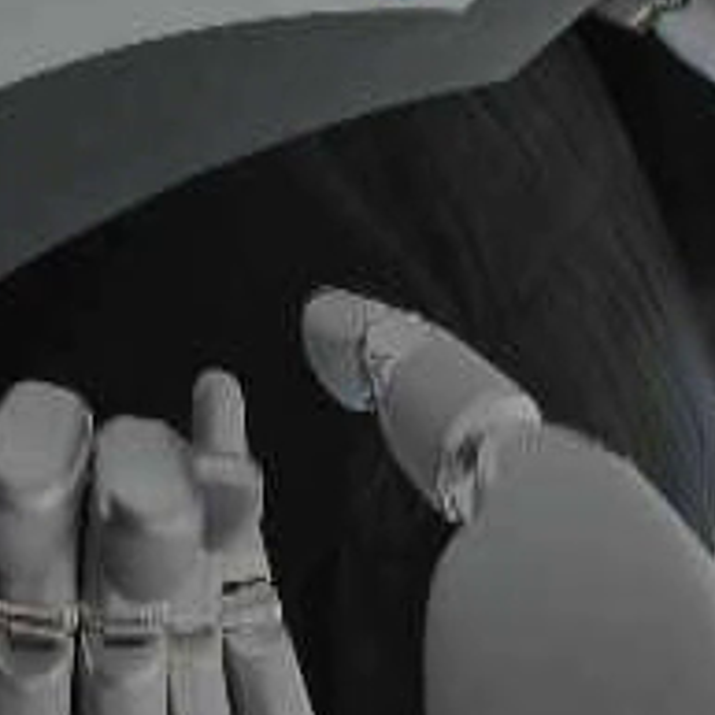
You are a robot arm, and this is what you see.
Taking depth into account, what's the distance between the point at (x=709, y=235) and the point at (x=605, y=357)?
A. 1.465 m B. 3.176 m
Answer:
A
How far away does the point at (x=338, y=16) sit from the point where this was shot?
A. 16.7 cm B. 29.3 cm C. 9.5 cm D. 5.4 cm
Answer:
B
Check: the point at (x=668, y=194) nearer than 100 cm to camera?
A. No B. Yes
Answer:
A
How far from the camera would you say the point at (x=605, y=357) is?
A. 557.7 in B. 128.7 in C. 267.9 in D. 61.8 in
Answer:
D
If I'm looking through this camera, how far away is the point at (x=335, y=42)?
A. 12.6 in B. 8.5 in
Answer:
A
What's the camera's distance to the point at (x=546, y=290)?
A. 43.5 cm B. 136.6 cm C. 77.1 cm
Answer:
B
